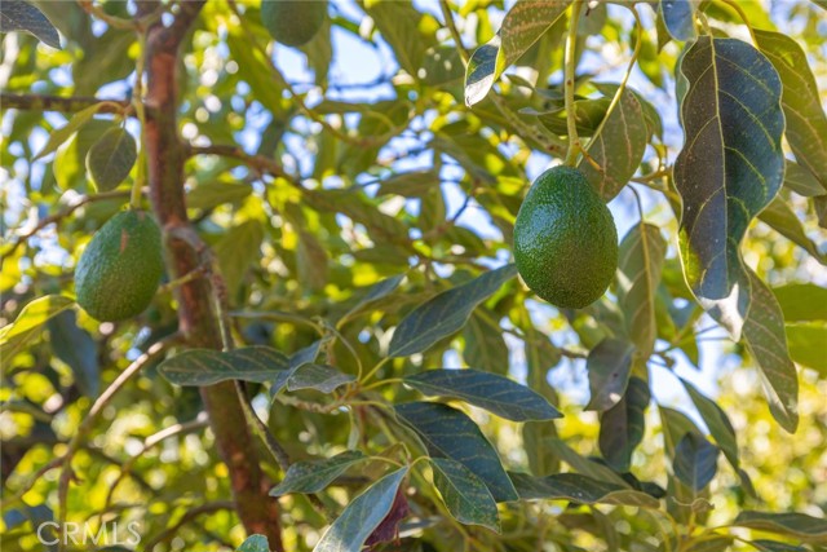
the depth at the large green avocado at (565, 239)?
104 cm
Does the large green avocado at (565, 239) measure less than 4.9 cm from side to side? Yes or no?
No
